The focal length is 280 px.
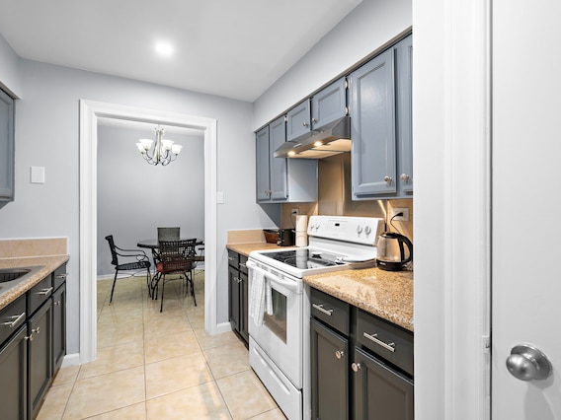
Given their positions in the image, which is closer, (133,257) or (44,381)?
(44,381)

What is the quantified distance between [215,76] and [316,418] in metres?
2.59

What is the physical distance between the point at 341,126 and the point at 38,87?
7.75 feet

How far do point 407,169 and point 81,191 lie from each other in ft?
7.92

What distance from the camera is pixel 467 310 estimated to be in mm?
702

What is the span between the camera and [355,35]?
1.66 metres

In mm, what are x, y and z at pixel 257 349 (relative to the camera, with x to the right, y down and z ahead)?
(-173, 1033, 2090)

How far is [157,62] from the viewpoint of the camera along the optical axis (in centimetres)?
223

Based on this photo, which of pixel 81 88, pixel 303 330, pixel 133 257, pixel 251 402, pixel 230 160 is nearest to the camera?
pixel 303 330

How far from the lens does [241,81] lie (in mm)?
2579

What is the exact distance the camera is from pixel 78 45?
6.55 feet

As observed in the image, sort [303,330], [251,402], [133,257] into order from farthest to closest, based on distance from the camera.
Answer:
[133,257] → [251,402] → [303,330]

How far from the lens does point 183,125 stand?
9.02ft

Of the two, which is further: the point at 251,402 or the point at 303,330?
the point at 251,402

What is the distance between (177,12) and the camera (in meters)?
1.69

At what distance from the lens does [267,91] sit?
2758 mm

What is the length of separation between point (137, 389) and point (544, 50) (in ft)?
8.50

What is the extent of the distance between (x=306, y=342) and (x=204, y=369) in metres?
1.12

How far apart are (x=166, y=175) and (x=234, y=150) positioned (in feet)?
9.58

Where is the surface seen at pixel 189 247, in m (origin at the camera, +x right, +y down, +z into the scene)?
(-1.24, 0.51, 3.81)

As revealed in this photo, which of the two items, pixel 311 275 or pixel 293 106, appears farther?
pixel 293 106

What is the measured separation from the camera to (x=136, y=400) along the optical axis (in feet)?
6.02

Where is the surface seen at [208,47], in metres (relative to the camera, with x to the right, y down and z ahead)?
(-0.52, -1.18, 2.05)
